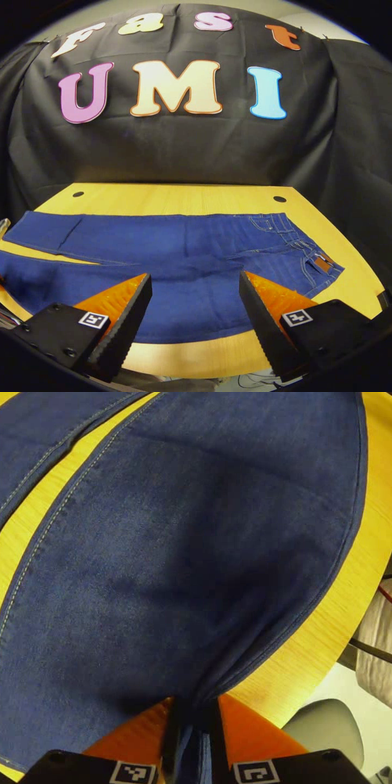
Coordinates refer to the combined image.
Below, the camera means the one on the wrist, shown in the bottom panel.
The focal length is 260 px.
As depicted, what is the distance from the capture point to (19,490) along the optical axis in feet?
0.42

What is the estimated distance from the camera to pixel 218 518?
0.418 feet

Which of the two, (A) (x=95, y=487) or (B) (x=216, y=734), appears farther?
(A) (x=95, y=487)

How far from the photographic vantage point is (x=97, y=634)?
117 millimetres

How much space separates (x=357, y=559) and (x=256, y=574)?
0.233 ft

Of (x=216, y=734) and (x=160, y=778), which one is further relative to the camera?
(x=216, y=734)

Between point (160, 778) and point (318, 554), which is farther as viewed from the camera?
point (318, 554)

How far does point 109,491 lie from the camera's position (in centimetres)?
12.8

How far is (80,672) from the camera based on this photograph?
114 millimetres

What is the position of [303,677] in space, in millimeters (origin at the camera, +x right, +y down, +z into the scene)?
(59, 55, 120)

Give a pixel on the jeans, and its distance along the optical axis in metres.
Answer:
(158, 545), 0.124 metres

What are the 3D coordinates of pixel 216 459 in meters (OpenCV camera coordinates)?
(0.013, -0.089, 0.134)

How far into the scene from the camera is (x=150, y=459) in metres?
0.13

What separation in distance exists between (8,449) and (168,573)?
0.18 m

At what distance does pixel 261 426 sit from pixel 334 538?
10.6 centimetres

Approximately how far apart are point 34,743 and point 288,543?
208mm

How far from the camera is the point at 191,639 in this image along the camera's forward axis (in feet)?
0.39

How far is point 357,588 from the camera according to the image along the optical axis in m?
0.13
